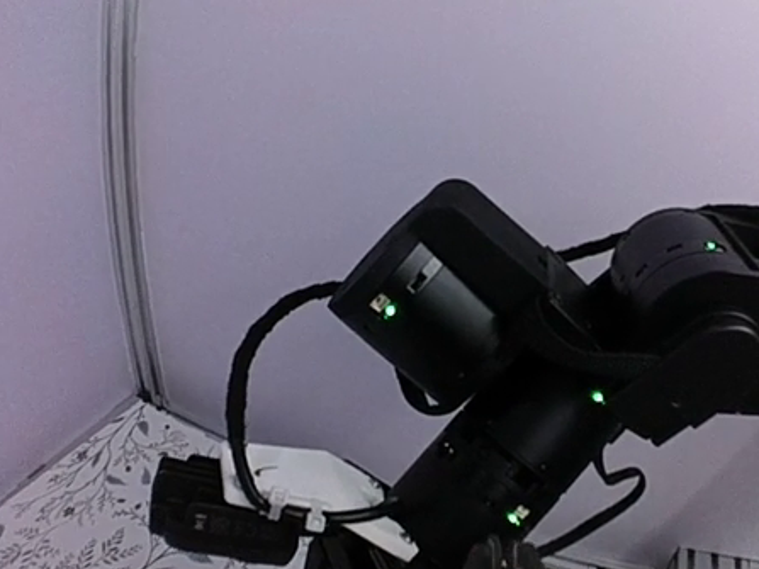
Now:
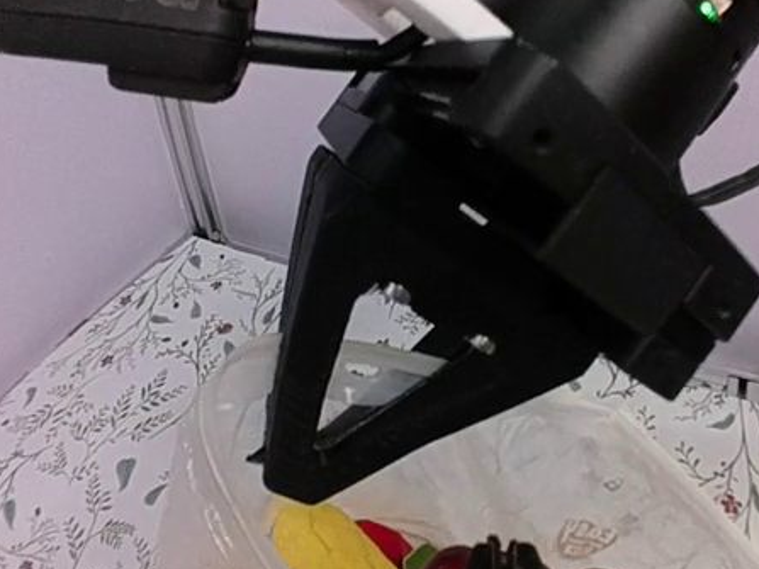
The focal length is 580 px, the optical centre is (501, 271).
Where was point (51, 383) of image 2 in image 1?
[18, 524]
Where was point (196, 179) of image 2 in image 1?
[145, 350]
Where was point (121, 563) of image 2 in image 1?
out of view
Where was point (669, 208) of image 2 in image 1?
moved
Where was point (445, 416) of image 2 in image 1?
moved
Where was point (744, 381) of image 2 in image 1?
out of view
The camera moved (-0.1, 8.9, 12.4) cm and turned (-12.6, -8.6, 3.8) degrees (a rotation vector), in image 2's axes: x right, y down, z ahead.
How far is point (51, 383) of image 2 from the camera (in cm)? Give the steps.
Match in image 1: (18, 524)
Lens distortion: too large to triangulate
Depth by eye ≈ 43.4 cm
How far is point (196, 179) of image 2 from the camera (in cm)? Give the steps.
Match in image 1: (145, 350)
Lens distortion: too large to triangulate
Depth by eye ≈ 63.4 cm
